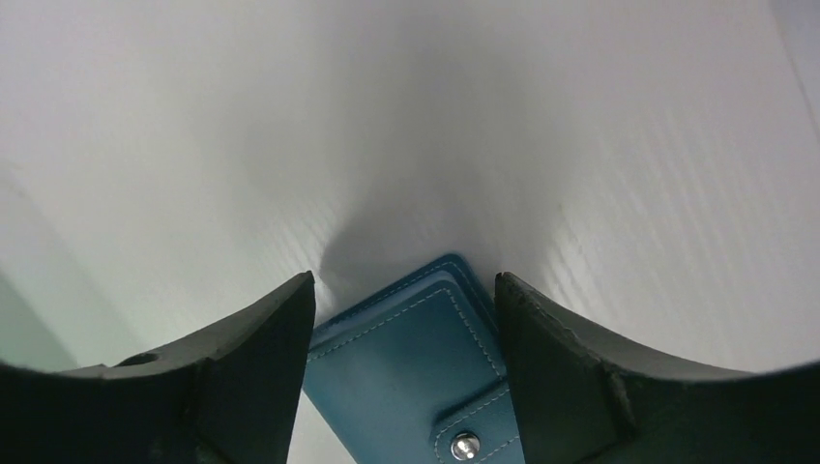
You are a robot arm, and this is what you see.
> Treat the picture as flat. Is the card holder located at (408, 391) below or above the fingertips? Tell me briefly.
In the picture, the card holder located at (408, 391) is below the fingertips.
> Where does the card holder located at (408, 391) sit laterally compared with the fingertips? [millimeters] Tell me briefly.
Probably 2 mm right.
